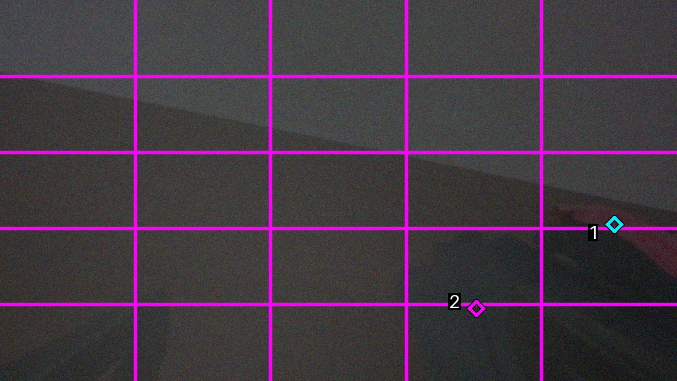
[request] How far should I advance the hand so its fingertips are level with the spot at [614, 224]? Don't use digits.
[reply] Twenty-six centimetres.
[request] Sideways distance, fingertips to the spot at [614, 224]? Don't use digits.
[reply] Right by thirty-one centimetres.
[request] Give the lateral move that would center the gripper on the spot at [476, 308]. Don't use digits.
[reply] Right by eleven centimetres.
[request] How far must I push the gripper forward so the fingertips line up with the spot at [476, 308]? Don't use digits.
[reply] Thirteen centimetres.
